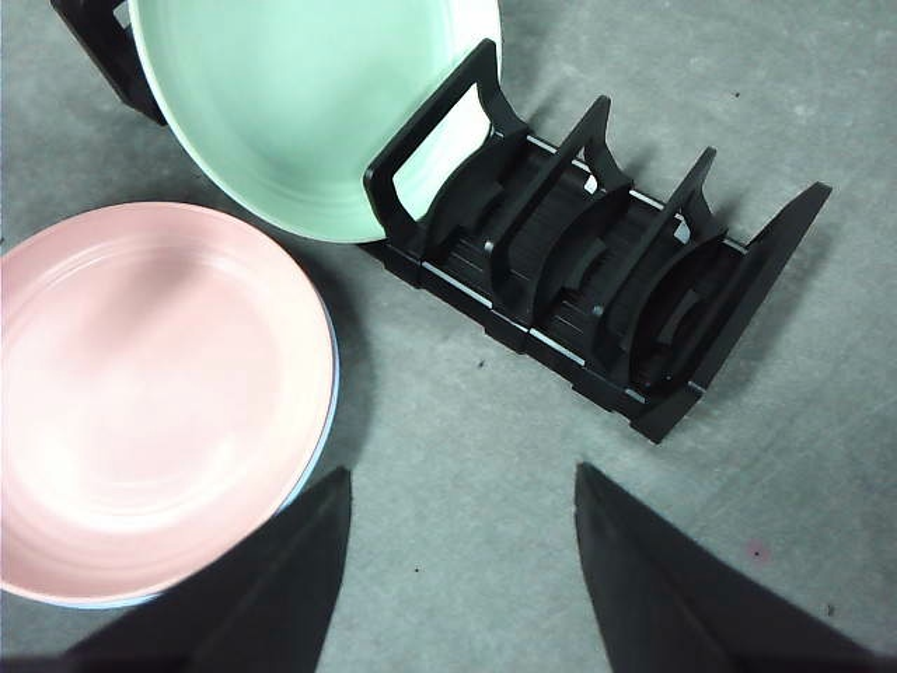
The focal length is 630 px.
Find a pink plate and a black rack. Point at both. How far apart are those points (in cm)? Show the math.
Pink plate: at (170, 363), depth ≈ 34.3 cm
Black rack: at (578, 304), depth ≈ 33.8 cm
Difference across the image ≈ 22.2 cm
Depth difference = 34.3 - 33.8 = 0.5 cm
Total distance = √(difference across the image² + depth difference²) = √(22.2² + 0.5²) = 22.2 cm
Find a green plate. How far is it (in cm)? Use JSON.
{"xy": [282, 94], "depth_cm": 31.4}
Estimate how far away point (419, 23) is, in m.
0.35
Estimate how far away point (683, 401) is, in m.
0.26
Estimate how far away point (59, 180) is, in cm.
39.8
